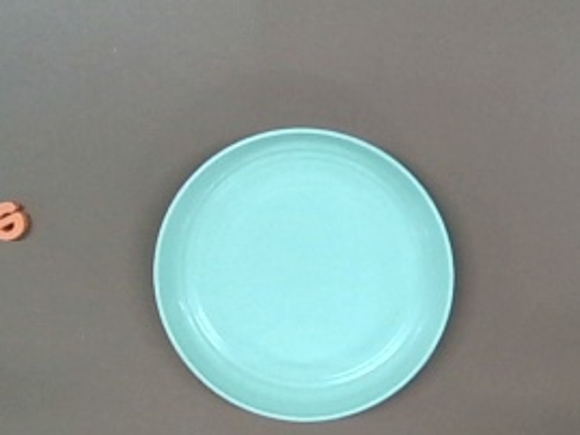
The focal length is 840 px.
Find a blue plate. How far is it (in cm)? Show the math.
Pixel: (302, 246)
Endpoints: (198, 170), (408, 380)
Apparent span = √((408 − 198)² + (380 − 170)²) = 297 px
Real span ≈ 19.9 cm
Distance from the camera = focal length × real span ÷ apparent span = 840 × 19.9 ÷ 297 = 56.3 cm
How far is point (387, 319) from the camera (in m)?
0.577
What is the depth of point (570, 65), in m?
0.555
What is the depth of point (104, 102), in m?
0.562
